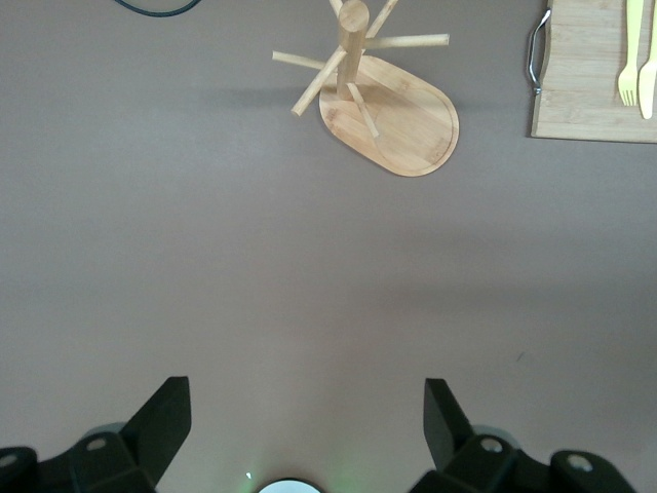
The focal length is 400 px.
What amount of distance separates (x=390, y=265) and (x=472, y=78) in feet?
1.016

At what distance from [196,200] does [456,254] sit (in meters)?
0.423

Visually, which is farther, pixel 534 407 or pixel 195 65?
pixel 534 407

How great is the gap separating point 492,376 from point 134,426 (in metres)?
0.672

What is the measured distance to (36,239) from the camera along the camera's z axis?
0.640 metres

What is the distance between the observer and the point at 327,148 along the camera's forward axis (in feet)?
2.014

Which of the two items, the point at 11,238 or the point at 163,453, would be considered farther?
the point at 11,238

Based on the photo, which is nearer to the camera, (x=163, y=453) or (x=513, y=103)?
(x=163, y=453)

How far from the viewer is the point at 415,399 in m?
0.685

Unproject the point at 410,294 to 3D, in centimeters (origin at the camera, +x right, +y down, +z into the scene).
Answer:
(12.8, 7.1, 65.3)

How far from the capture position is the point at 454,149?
606 mm

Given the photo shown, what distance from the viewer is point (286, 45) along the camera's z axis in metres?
0.588

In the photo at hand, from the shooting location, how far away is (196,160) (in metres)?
0.618

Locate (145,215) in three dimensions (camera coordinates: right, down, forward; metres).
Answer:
(-0.298, -0.057, 0.632)

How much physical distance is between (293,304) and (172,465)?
0.376m

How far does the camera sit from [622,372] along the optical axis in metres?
0.674

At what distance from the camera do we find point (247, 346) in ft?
2.199

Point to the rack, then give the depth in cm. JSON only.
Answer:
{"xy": [352, 49], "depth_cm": 36.2}
